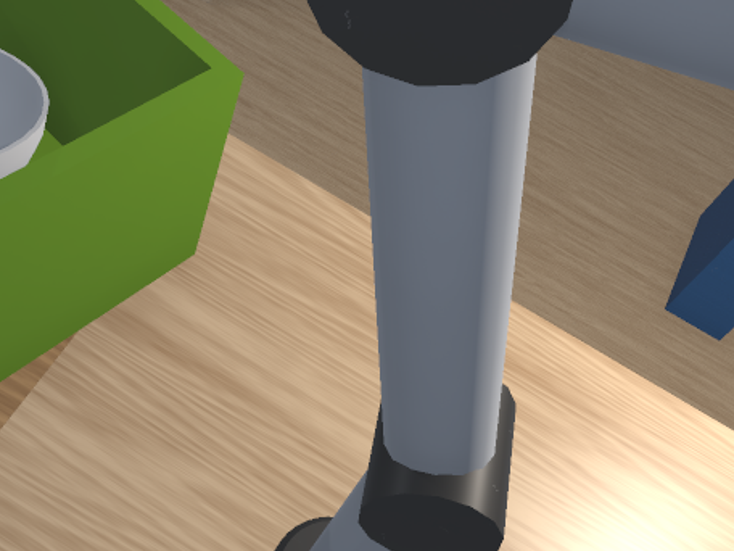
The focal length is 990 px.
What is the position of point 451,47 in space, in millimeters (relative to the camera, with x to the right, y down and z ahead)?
(19, -51, 229)

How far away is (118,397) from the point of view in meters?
0.608

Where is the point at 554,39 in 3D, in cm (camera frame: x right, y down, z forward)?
(39.1, -49.6, 216.6)

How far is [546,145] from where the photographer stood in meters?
1.953

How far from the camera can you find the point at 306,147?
175.8 cm

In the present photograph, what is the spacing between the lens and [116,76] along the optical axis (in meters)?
0.620

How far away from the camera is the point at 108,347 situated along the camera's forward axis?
627 millimetres

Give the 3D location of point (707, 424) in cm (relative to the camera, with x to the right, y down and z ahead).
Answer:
(24.5, 10.8, 74.3)

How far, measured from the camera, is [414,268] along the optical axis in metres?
0.304

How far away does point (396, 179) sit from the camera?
0.281m

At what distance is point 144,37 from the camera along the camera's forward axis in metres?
0.583

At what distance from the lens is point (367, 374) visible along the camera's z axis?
2.219 ft
